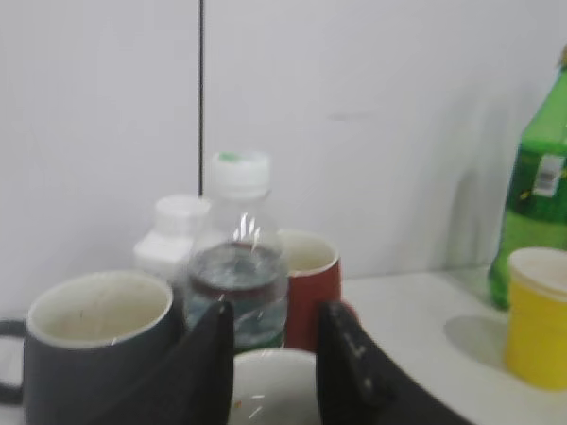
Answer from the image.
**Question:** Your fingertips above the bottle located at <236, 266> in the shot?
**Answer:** No.

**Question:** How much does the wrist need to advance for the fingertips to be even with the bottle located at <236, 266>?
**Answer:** Around 11.7 centimeters forward.

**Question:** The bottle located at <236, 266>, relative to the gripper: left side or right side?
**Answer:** Pretty sure it's left.

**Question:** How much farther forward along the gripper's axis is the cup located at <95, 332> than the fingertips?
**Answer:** Around 14.8 centimeters to go.

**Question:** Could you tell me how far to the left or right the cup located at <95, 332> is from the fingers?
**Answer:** Looks like 11.1 centimeters to the left.

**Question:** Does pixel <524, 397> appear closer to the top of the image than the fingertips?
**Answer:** No.

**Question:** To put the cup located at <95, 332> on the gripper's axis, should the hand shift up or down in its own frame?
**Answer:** In gripper coordinates, pointing straight at the cup located at <95, 332> requires the gripper to move down.

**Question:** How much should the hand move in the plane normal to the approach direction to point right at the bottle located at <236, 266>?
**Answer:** The gripper should go 1.8 centimeters to the left and 4.3 centimeters down.

